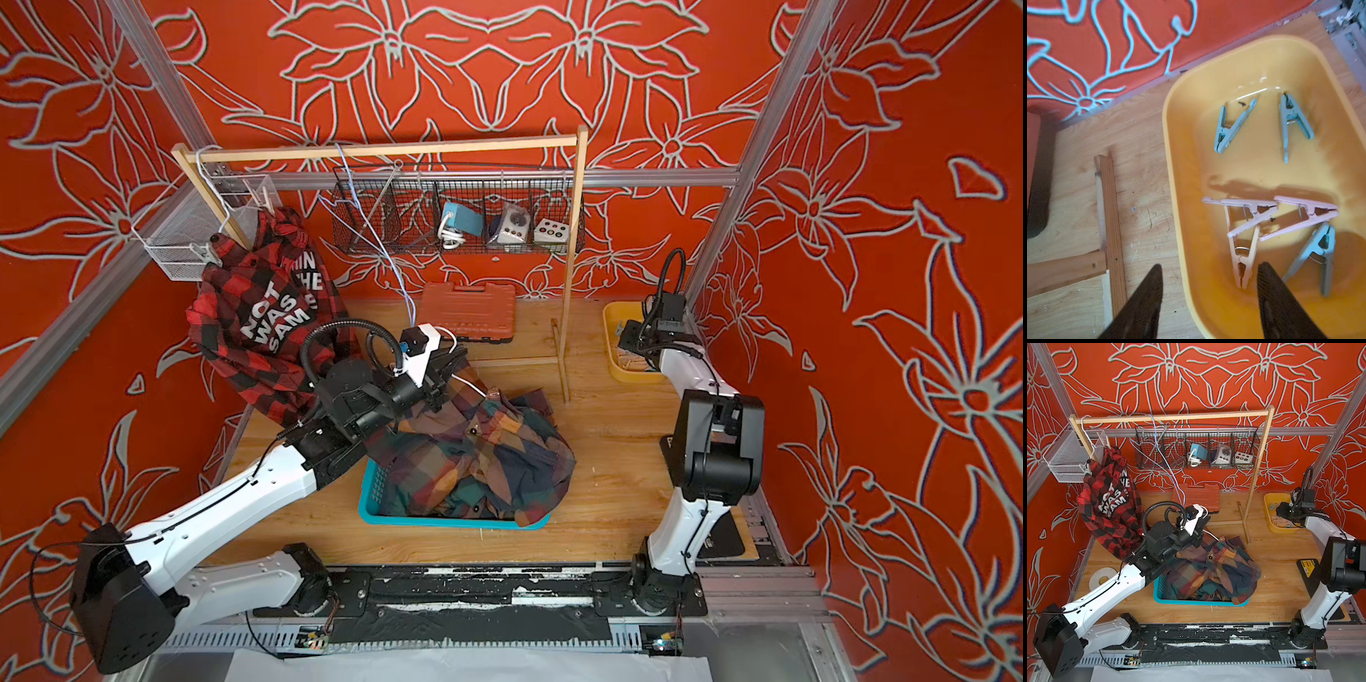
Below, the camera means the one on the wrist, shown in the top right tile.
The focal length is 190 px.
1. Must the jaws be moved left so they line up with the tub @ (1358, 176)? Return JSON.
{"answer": false}
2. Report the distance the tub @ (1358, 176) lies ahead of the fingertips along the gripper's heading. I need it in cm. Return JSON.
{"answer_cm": 7.5}
